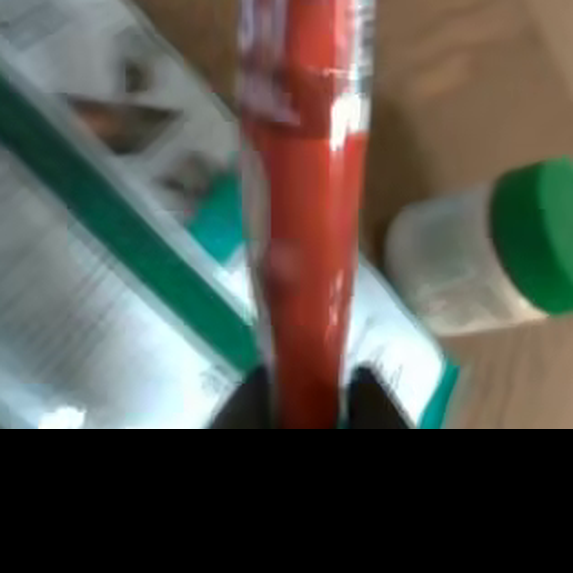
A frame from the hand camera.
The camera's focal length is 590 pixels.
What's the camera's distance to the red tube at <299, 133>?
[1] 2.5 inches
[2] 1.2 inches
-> 1
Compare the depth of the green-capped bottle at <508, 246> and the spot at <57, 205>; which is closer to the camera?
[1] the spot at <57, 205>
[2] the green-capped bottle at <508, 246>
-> 1
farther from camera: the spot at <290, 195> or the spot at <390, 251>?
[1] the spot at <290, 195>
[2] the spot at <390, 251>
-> 2
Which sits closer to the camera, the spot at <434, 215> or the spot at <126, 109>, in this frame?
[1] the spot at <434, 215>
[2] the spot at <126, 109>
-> 2
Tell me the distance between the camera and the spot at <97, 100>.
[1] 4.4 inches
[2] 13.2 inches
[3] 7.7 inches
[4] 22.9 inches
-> 3
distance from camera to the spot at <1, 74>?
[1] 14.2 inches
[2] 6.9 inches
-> 2
